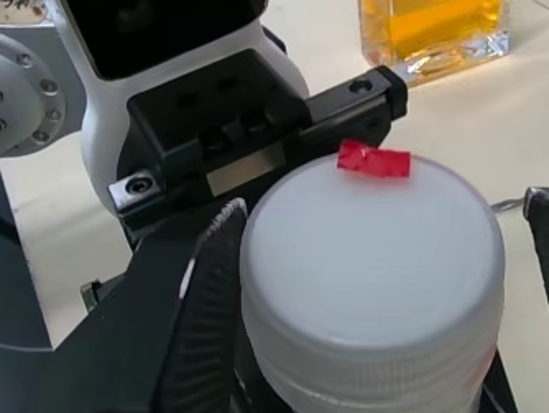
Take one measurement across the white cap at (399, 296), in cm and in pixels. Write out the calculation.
True size ≈ 3.9 cm
Edge pixels: (244, 296), (502, 296)
Apparent size = 502 - 244 = 258 px
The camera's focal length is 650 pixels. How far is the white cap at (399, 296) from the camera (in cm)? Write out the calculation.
Depth = focal length * true size / apparent size = 650 * 3.9 / 258 = 9.8 cm
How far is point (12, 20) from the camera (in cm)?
21.3
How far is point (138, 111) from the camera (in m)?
0.14
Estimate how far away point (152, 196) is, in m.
0.15
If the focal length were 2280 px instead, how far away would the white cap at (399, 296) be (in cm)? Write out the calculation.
Depth = focal length * true size / apparent size = 2280 * 3.9 / 258 = 34.5 cm
